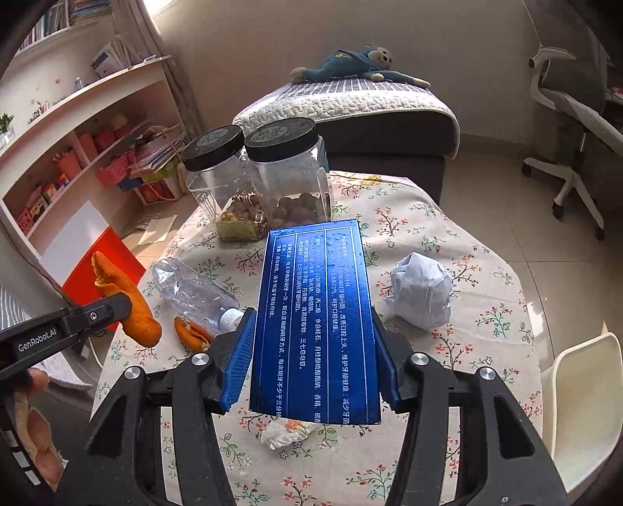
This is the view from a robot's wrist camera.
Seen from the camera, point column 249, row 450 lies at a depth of 18 cm.
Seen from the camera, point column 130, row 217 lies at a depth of 112 cm.
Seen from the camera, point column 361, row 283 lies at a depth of 11 cm.
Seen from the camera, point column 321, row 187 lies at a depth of 31 cm.
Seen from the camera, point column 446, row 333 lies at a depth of 23 cm.
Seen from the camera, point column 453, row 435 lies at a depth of 15 cm.
